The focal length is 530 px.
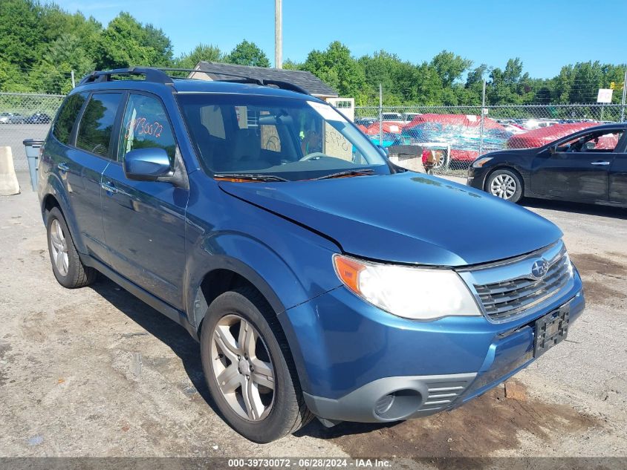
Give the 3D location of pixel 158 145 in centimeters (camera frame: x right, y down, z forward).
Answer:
(-99, -57, 338)

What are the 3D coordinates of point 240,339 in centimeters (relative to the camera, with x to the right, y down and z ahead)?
(-37, 53, 268)

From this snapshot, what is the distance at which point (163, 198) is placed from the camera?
3160 mm

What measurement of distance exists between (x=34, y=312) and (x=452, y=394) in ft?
12.3

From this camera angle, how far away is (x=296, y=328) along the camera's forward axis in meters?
2.28

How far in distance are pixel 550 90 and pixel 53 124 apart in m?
77.6

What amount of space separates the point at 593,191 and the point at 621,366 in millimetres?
5874

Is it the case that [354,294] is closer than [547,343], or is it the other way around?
[354,294]

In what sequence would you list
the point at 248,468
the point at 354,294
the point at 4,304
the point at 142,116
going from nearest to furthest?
1. the point at 354,294
2. the point at 248,468
3. the point at 142,116
4. the point at 4,304

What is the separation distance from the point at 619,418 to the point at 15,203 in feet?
32.6

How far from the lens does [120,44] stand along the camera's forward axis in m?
73.9

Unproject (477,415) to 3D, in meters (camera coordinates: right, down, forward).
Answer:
(0.94, 1.04, 3.06)

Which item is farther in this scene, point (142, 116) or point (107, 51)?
point (107, 51)

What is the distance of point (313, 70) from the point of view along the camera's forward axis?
71.7 m

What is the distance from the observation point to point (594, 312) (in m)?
4.62

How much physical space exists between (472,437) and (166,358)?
6.89ft

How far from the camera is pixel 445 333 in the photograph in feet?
7.16

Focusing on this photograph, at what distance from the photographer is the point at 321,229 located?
2.38 metres

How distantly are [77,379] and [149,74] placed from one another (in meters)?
2.15

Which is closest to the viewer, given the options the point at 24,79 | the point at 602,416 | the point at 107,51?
the point at 602,416

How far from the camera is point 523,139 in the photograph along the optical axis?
1487cm

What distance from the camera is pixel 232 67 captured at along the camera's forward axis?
15.3 m

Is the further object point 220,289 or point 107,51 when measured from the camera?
point 107,51
